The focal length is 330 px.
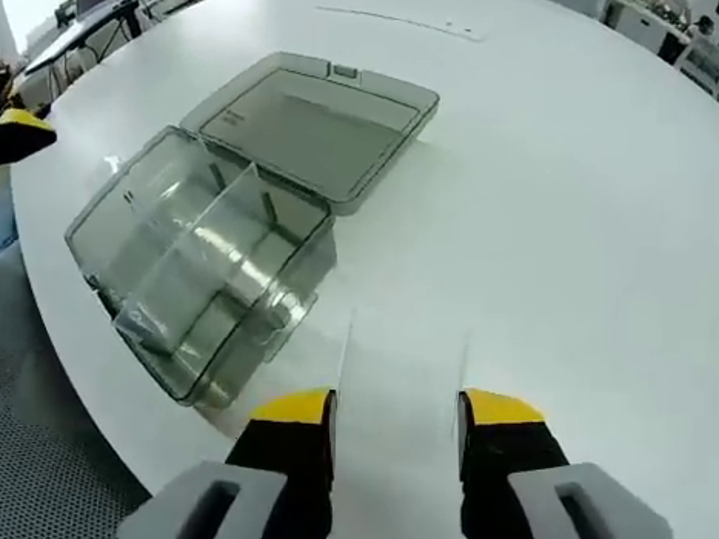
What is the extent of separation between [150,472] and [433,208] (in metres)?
0.250

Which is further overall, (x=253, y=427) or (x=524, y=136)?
(x=524, y=136)

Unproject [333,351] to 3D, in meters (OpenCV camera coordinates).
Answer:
(-0.014, 0.044, 0.169)

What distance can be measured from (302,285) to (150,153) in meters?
0.158

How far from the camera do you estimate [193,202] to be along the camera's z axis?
201 mm

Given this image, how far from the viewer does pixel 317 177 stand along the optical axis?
7.21 inches

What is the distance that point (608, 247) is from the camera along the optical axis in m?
0.190

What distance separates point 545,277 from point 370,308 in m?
0.112

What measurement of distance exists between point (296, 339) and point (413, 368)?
0.211ft

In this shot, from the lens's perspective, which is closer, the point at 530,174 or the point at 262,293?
the point at 262,293

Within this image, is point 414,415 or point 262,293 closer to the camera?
point 262,293

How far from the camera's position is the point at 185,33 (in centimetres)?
43.3

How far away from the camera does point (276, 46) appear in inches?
13.65

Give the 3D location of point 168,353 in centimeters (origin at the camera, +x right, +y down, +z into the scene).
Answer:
(-11.4, 5.1, 16.5)

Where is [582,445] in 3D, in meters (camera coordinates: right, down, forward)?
(0.123, 0.104, 0.132)

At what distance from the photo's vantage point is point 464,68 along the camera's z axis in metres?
0.305

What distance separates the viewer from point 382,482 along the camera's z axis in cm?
13.6

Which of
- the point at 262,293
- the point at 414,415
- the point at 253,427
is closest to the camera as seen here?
the point at 253,427

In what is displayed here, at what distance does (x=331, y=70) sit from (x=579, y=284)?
24.5cm

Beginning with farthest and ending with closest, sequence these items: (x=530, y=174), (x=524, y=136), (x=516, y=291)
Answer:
(x=524, y=136), (x=530, y=174), (x=516, y=291)

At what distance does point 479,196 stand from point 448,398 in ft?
0.454

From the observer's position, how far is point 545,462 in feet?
0.189

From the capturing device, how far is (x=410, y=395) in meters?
0.156
